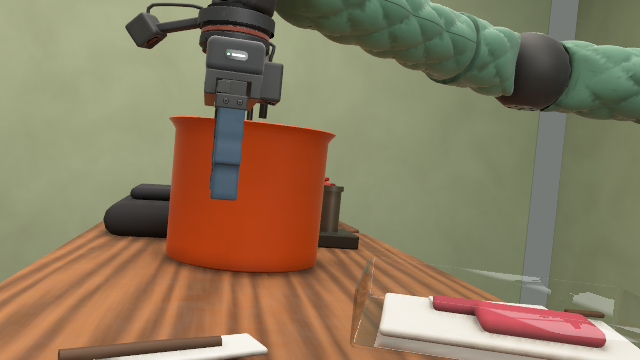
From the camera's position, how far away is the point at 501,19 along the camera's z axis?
3415mm

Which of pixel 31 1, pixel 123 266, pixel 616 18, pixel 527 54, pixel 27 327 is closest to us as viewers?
pixel 27 327

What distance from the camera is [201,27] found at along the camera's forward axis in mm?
473

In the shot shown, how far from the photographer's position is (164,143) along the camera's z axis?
3.007m

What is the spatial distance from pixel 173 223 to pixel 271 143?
27.5cm

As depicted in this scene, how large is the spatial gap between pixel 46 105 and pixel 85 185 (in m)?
0.481

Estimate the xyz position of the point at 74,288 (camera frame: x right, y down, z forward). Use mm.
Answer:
(-384, 169, 818)

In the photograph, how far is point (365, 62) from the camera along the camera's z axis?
323.6 cm

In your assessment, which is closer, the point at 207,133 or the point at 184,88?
the point at 207,133

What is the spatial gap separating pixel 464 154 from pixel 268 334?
291.8cm

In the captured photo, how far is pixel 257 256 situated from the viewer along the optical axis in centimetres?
103.9

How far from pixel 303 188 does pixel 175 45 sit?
221.4 centimetres

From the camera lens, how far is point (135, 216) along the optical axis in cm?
133.3

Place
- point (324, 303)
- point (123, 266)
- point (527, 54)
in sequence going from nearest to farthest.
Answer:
1. point (527, 54)
2. point (324, 303)
3. point (123, 266)

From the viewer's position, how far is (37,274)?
882 mm

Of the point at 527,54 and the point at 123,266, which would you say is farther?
the point at 123,266

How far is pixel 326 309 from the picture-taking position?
0.837m

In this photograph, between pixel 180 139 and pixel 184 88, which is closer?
pixel 180 139

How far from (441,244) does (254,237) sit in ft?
8.368

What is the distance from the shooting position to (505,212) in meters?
3.482

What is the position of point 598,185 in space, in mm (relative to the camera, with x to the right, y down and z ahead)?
(1722, 34, 3239)

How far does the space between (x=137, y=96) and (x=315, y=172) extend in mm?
2164

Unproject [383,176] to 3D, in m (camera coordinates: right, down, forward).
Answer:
(0.399, -0.022, 3.293)
